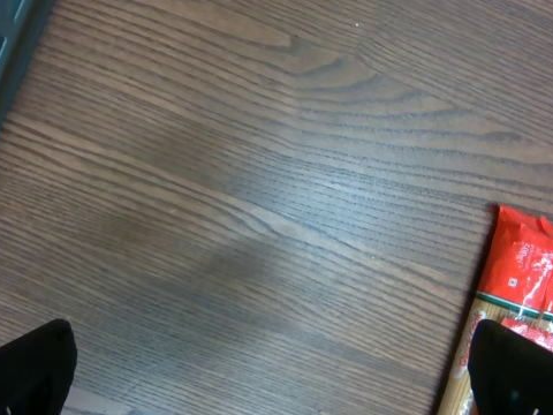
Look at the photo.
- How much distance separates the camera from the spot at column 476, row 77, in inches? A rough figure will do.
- 11 inches
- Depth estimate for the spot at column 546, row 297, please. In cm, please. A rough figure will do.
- 25 centimeters
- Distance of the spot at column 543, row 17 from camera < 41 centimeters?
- yes
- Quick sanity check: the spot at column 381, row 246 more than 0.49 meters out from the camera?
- no
